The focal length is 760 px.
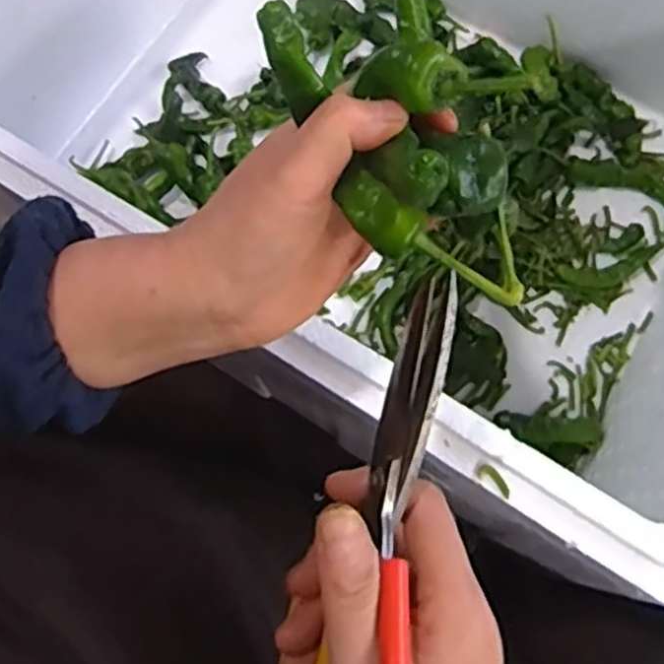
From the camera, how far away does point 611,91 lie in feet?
2.26

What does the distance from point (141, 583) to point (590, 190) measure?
512 mm

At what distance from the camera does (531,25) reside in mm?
680

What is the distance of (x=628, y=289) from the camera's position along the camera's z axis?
670 mm

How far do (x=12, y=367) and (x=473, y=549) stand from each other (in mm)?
459

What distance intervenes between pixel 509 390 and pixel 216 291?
0.41 meters

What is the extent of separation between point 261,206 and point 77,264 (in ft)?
0.28

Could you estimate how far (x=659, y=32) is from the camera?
24.43 inches

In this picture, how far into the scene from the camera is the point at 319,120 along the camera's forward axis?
0.28m

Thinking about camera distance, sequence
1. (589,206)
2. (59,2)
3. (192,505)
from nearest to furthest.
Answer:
1. (192,505)
2. (59,2)
3. (589,206)

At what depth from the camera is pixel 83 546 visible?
377 mm

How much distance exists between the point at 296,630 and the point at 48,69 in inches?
20.01

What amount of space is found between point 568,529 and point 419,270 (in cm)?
29.7

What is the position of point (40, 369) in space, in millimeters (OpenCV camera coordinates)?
(-117, 14, 304)

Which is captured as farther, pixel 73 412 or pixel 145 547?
pixel 145 547

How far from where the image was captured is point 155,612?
36.7 cm

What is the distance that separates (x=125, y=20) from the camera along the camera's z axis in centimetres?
67.6

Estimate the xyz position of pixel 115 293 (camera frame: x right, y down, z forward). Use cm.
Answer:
(-8.8, -1.7, 30.2)

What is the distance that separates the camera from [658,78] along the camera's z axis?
0.68 m

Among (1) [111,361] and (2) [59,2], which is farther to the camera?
(2) [59,2]

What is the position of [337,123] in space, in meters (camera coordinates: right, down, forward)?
(0.002, -0.078, 0.274)

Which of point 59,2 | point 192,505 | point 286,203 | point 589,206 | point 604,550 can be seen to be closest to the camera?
point 286,203
